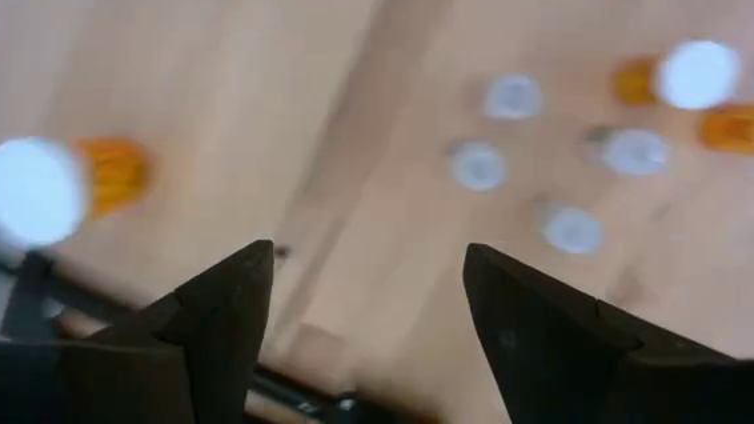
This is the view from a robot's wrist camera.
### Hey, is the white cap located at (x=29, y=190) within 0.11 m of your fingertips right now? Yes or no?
No.

